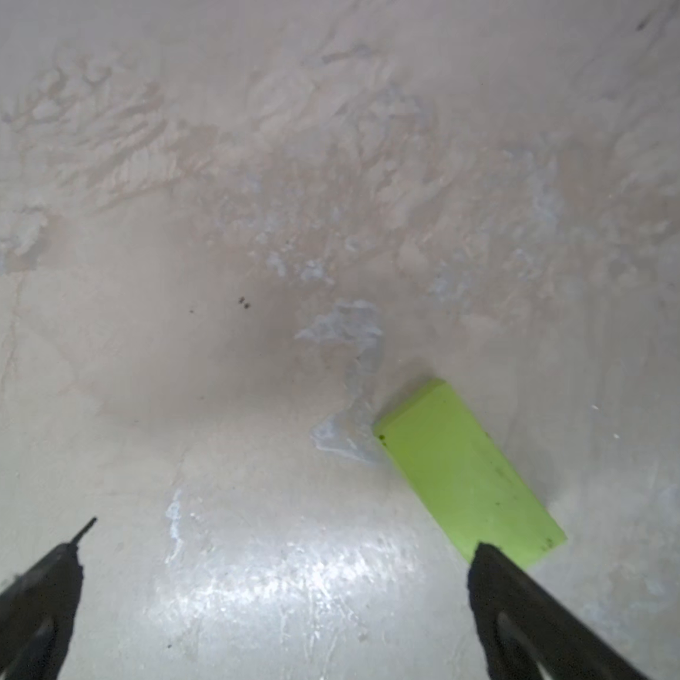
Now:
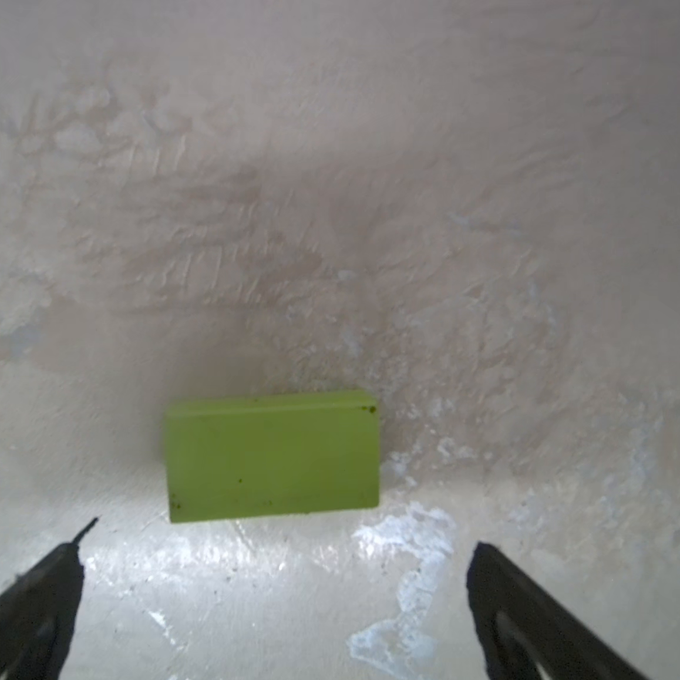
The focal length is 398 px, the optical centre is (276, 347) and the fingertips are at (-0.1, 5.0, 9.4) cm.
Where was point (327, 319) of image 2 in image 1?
[231, 171]
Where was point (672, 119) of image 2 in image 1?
out of view
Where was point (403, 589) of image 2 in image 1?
[348, 378]
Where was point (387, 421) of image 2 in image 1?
[297, 237]
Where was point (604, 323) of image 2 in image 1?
[467, 96]
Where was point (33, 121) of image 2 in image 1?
[19, 108]
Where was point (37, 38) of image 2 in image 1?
[13, 56]
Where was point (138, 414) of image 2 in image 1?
[115, 283]
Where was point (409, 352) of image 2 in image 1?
[301, 175]
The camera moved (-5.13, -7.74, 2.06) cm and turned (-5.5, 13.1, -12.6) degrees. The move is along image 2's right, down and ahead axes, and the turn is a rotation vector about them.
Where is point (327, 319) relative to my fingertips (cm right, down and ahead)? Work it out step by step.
In image 1: (231, 171)
Lens distortion: small
With the camera's turn undone = (231, 171) rotated by (5.5, -13.1, 12.6) degrees = (180, 97)
Shift in y = 97 - 319 = -222 px
Pixels from centre = 97 - 347 = -250 px
Depth = (focal length · move down - pixels from centre · move ahead) / shift = (398 · (-7.74) - (-250) · 2.06) / (-222) = (-3080.52 - (-515)) / (-222) = -2565.52 / (-222) = 11.6 cm
Right of the camera = (x - centre x) · depth / focal length = (327 - 276) · 11.6 / 398 = 1.5 cm
Down from the camera = (y - centre y) · depth / focal length = (319 - 347) · 11.6 / 398 = -0.8 cm
From the fingertips = (right, down, depth) - fingertips = (1.5, -0.8, 11.6) - (-0.1, 5.0, 9.4) = (1.6, -5.8, 2.2) cm
Between the fingers? no
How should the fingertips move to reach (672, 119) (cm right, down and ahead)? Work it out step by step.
In image 1: out of view, so can't triangulate
Depth by eye ≈ 12.1 cm
Right of the camera ≈ 12.1 cm
Down from the camera ≈ -6.5 cm
From the fingertips = (right, down, depth) - fingertips = (12.1, -6.5, 12.1) - (-0.1, 5.0, 9.4) = (12.2, -11.5, 2.7) cm
Between the fingers? no
